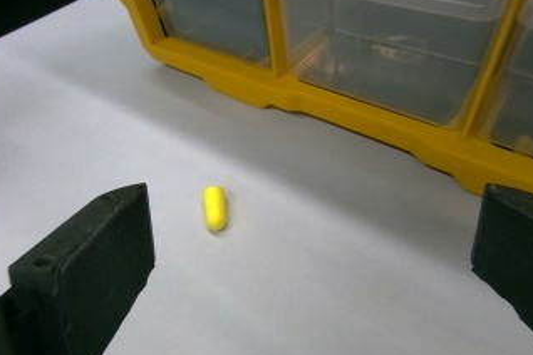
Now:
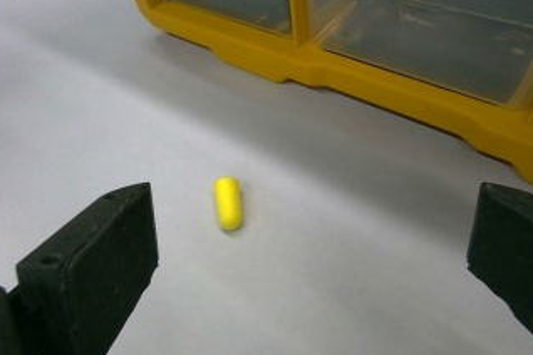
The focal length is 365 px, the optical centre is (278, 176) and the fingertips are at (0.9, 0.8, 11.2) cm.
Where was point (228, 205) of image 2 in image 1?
[215, 209]
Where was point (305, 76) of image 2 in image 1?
[284, 102]
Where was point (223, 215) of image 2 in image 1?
[210, 218]
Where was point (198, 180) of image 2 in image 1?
[189, 189]
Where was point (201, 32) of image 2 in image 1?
[196, 65]
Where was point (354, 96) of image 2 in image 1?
[324, 119]
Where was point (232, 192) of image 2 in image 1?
[219, 198]
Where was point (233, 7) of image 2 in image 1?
[224, 44]
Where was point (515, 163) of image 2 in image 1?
[455, 174]
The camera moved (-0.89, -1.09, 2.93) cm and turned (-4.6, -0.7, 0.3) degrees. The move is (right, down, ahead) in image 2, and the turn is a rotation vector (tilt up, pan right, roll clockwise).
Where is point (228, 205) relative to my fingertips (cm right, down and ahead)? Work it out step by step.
In image 1: (215, 209)
Lens distortion: small
Corrected for the turn = (215, 209) rotated by (4.6, 0.7, -0.3) degrees = (220, 180)
Parallax in y = 180 - 205 = -25 px
Pixels from centre = 180 - 176 = 4 px
Depth = (focal length * move down - pixels from centre * move ahead) / parallax = (365 * (-1.09) - 4 * 2.93) / (-25) = (-397.85 - 11.72) / (-25) = -409.57 / (-25) = 16.4 cm
Right of the camera = (x - centre x) * depth / focal length = (228 - 278) * 16.4 / 365 = -2.2 cm
Down from the camera = (y - centre y) * depth / focal length = (205 - 176) * 16.4 / 365 = 1.3 cm
Offset = (right, down, depth) - fingertips = (-2.2, 1.3, 16.4) - (0.9, 0.8, 11.2) = (-3.1, 0.5, 5.2) cm
Between the fingers? no
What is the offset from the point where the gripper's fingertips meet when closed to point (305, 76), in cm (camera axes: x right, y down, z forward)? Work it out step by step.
In image 1: (284, 102)
Lens distortion: small
Corrected for the turn = (284, 102) rotated by (4.6, 0.7, -0.3) degrees = (288, 71)
Parallax in x = 288 - 305 = -17 px
Pixels from centre = 288 - 278 = 10 px
Depth = (focal length * move right - pixels from centre * move ahead) / parallax = (365 * (-0.89) - 10 * 2.93) / (-17) = (-324.85 - 29.3) / (-17) = -354.15 / (-17) = 20.8 cm
Right of the camera = (x - centre x) * depth / focal length = (305 - 278) * 20.8 / 365 = 1.5 cm
Down from the camera = (y - centre y) * depth / focal length = (76 - 176) * 20.8 / 365 = -5.7 cm
Offset = (right, down, depth) - fingertips = (1.5, -5.7, 20.8) - (0.9, 0.8, 11.2) = (0.6, -6.5, 9.6) cm
Between the fingers? no
